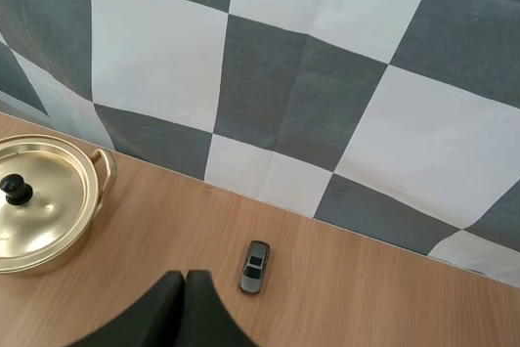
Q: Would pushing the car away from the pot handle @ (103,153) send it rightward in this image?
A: yes
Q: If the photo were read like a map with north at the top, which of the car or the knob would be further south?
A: the car
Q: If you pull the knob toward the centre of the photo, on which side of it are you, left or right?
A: right
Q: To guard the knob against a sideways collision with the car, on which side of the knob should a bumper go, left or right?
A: right
